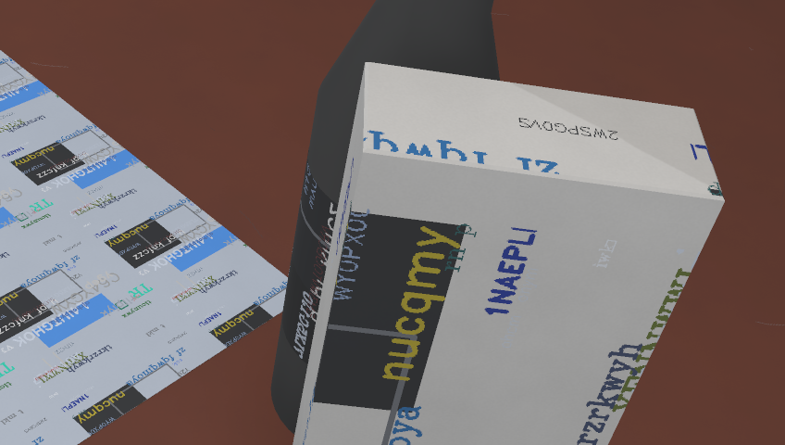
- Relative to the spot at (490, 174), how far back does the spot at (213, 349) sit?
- 0.168 m
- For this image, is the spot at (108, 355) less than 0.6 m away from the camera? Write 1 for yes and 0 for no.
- 1
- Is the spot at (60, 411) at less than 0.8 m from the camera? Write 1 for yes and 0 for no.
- 1
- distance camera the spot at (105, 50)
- 0.591 m
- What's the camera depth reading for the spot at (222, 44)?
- 0.614 m
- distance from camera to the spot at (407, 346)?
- 0.329 m
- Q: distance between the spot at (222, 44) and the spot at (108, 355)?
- 0.225 m
